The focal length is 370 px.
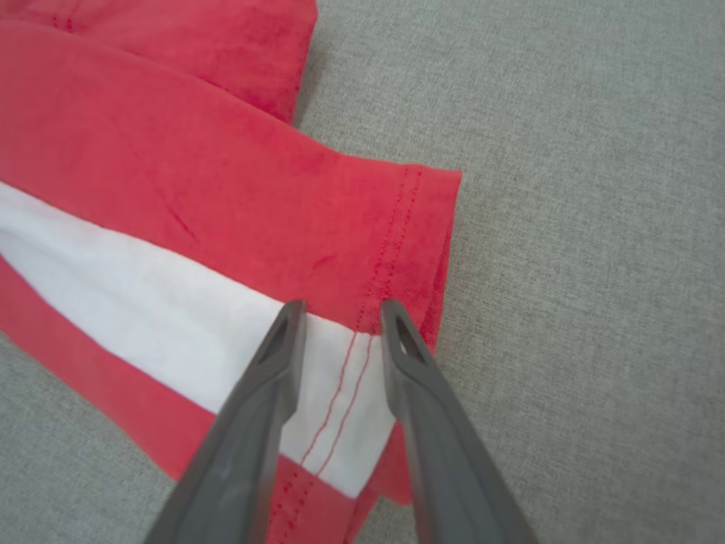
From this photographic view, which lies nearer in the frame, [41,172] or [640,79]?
[41,172]

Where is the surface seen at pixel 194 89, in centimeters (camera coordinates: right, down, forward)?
(-5.2, -5.6, 11.2)

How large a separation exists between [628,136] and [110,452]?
217mm

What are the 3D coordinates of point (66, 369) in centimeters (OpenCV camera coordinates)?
(-9.9, 3.2, 11.9)

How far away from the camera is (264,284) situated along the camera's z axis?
0.109m

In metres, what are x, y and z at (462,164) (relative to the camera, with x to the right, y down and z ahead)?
(0.037, -0.040, 0.138)

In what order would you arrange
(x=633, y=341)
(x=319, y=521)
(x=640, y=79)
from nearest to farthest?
1. (x=319, y=521)
2. (x=633, y=341)
3. (x=640, y=79)

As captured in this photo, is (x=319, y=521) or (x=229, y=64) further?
(x=229, y=64)

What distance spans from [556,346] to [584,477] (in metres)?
0.038

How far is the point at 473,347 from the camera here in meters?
0.119

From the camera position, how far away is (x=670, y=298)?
0.120 m

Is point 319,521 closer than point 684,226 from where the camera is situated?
Yes

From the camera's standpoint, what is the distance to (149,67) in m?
0.110

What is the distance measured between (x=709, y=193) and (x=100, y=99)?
20.6 centimetres

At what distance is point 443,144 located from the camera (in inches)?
5.54

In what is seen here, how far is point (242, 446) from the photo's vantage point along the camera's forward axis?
0.198ft

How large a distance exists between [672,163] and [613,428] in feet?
0.324

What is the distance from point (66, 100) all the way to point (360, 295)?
10.5cm

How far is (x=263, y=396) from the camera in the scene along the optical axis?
0.225 feet

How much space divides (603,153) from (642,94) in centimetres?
3.7

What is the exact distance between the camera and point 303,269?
0.362ft

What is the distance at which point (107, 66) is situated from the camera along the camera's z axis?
0.107m

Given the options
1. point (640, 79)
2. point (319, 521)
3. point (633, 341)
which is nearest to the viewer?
point (319, 521)
